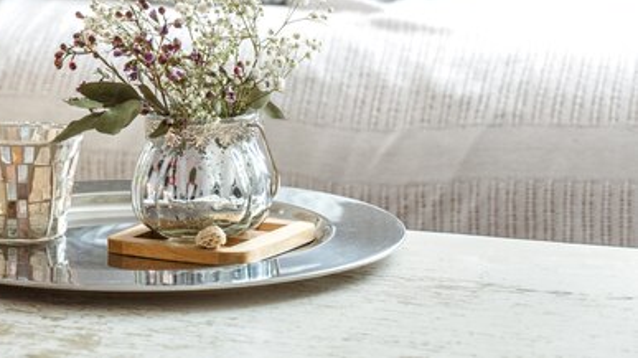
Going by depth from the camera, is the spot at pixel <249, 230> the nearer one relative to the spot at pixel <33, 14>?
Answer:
yes
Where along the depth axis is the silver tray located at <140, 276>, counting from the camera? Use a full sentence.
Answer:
From where the picture was taken, the silver tray located at <140, 276> is about 5.1 ft away.
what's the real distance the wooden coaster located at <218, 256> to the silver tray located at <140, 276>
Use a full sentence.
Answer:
The estimated distance from the silver tray located at <140, 276> to the wooden coaster located at <218, 256> is 0.2 ft.
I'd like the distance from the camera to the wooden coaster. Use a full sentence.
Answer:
The scene depth at the wooden coaster is 5.2 ft.
